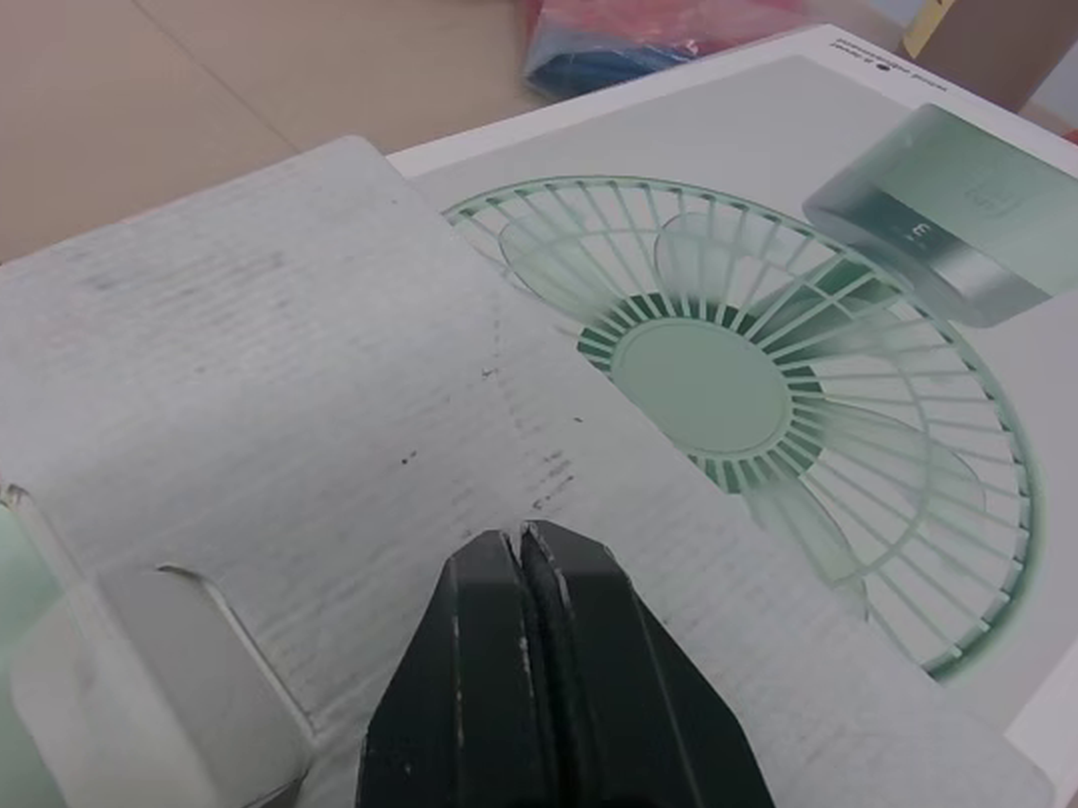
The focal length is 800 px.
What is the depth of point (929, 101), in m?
0.20
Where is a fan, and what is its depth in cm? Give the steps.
Pixel: (791, 365)
Endpoints: (583, 178), (1023, 578)
Size in pixels = sqrt((1023 - 583)^2 + (578 - 178)^2) = 595 px
Actual size ≈ 10.4 cm
Distance = focal length * actual size / size in pixels = 800 * 10.4 / 595 = 14.0 cm
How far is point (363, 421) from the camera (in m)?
0.12
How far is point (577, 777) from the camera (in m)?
0.06
